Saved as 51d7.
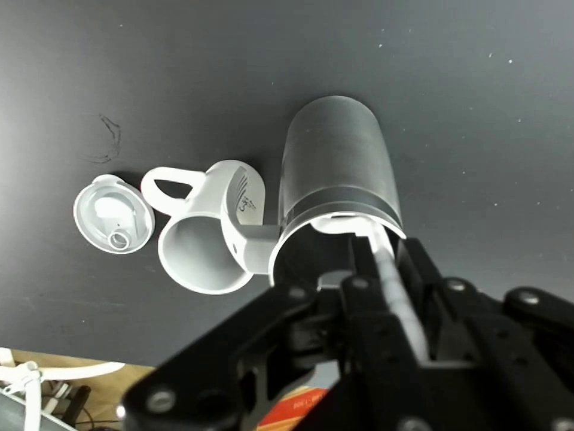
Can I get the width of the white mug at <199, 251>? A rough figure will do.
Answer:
~0.10 m
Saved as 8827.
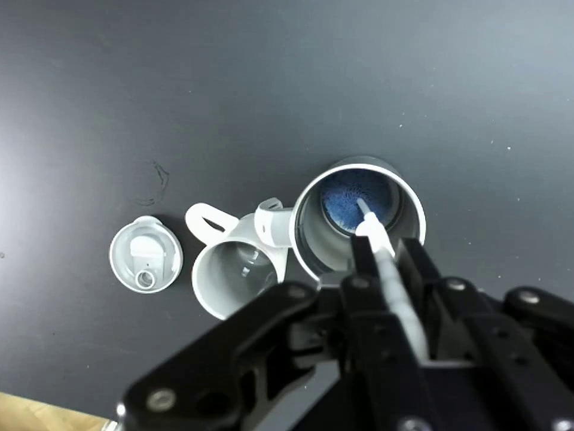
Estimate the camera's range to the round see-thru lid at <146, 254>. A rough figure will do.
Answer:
~0.53 m
